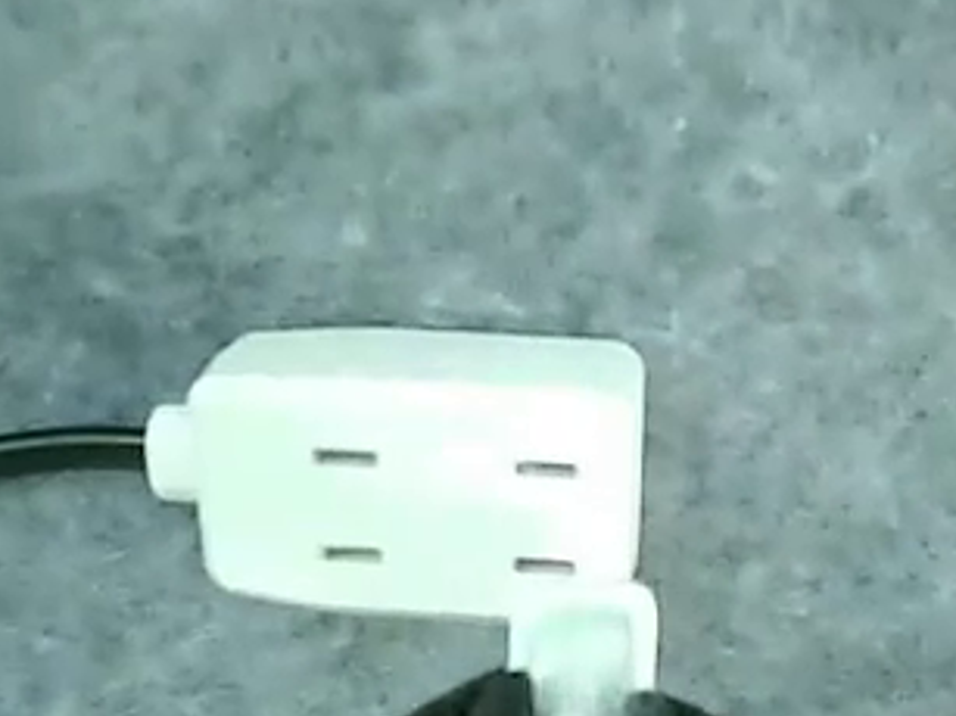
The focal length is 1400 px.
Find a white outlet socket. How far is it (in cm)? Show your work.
Location: (409, 471)
Opposite edges: (146, 459), (638, 483)
Size in the image = sqrt((638 - 146)**2 + (483 - 459)**2) = 493 px
True size ~ 5.5 cm
Distance from the camera = focal length * true size / size in the image = 1400 * 5.5 / 493 = 15.6 cm
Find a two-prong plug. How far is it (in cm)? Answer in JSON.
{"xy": [583, 645], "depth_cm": 14.3}
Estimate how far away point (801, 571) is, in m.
0.176
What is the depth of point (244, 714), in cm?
18.4
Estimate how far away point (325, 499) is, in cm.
15.2
